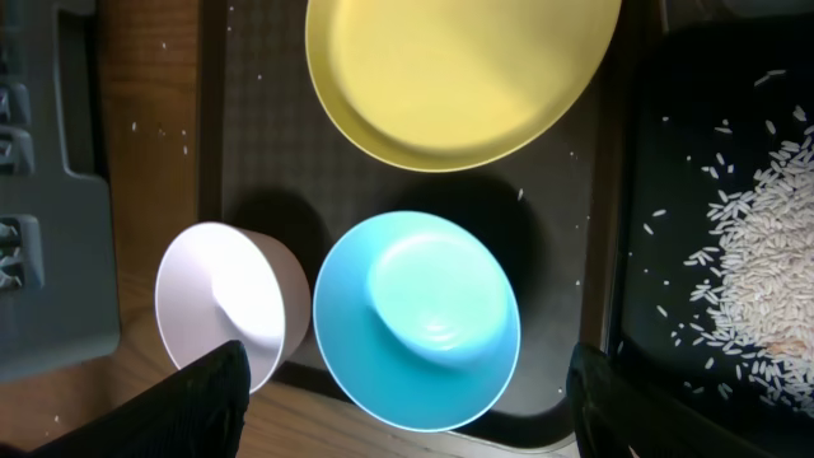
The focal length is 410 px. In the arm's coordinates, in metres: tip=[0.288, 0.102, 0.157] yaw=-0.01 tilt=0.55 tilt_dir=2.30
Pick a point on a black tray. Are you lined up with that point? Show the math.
Black tray: at (707, 65)
Spot straight below the gripper: (507, 280)
Gap right in the image: about 0.096 m
Gap up in the image: about 0.115 m
Image right, in the arm's axes = (cos(yaw), sin(yaw)) = (cos(-0.01), sin(-0.01)) = (1.000, -0.010)
Image up, in the arm's axes = (-sin(yaw), cos(yaw)) = (0.010, 1.000)
Move = gap right * image right + gap up * image up = 0.096 * (1.000, -0.010) + 0.115 * (0.010, 1.000) = (0.097, 0.114) m
Goal = tip + move = (0.288, 0.102) + (0.097, 0.114) = (0.385, 0.216) m
Distance to move = sqrt(0.097^2 + 0.114^2) = 0.150 m
Lined up (within 0.02 m)? 0.150 >= 0.02, so no
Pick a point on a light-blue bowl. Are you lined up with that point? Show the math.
Light-blue bowl: at (416, 318)
Spot straight below the gripper: (507, 280)
Gap right in the image: about -0.060 m
Gap up in the image: about -0.030 m
Image right, in the arm's axes = (cos(yaw), sin(yaw)) = (cos(-0.01), sin(-0.01)) = (1.000, -0.010)
Image up, in the arm's axes = (-sin(yaw), cos(yaw)) = (0.010, 1.000)
Move = gap right * image right + gap up * image up = -0.060 * (1.000, -0.010) + (-0.030) * (0.010, 1.000) = (-0.060, -0.029) m
Goal = tip + move = (0.288, 0.102) + (-0.060, -0.029) = (0.228, 0.073) m
Distance to move = sqrt((-0.060)^2 + (-0.029)^2) = 0.067 m
Lined up (within 0.02 m)? 0.067 >= 0.02, so no
